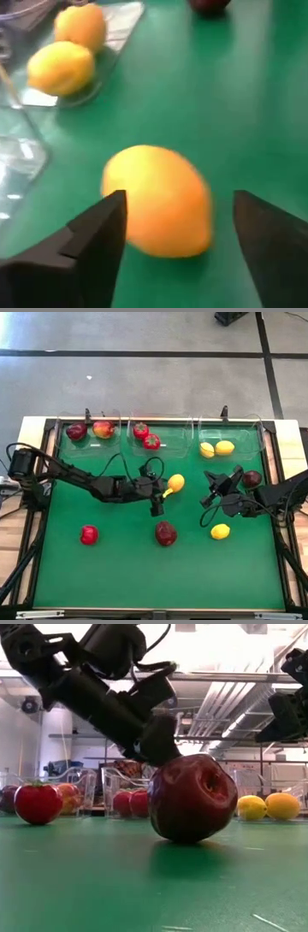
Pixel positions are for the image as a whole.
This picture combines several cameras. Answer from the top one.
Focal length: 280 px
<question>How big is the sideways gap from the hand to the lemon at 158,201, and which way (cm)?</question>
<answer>left 1.0 centimetres</answer>
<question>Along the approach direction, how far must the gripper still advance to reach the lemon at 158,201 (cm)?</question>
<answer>about 3.2 centimetres</answer>
